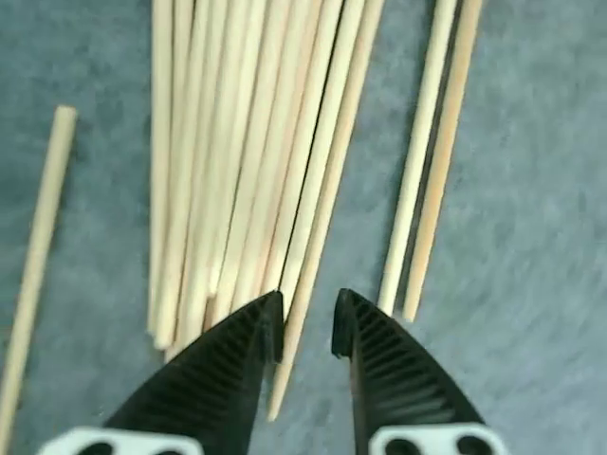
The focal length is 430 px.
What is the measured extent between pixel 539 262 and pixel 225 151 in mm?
118

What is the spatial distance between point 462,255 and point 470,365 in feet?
0.144

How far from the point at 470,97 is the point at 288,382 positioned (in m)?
0.120

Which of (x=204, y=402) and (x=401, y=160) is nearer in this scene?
(x=204, y=402)

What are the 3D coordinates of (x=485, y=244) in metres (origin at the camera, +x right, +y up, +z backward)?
(0.062, -0.006, -0.153)

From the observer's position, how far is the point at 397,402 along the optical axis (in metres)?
0.084

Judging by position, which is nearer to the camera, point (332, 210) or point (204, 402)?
point (204, 402)

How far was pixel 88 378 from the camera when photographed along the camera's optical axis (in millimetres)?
155

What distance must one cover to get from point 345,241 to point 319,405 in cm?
6.5

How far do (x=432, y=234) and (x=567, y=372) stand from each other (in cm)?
8.1

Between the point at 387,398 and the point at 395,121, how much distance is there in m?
0.091

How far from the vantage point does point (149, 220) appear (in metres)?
0.144

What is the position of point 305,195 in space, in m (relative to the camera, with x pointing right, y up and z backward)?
(-0.002, 0.010, -0.136)

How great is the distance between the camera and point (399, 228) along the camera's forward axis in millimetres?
147

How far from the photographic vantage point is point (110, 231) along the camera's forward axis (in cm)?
14.5

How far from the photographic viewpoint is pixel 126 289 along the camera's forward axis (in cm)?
14.9

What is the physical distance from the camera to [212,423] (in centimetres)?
8.0

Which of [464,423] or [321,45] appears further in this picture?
[321,45]

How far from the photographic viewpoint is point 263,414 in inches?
6.37

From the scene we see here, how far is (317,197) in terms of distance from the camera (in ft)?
0.449

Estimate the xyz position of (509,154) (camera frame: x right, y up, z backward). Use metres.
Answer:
(0.068, 0.025, -0.148)
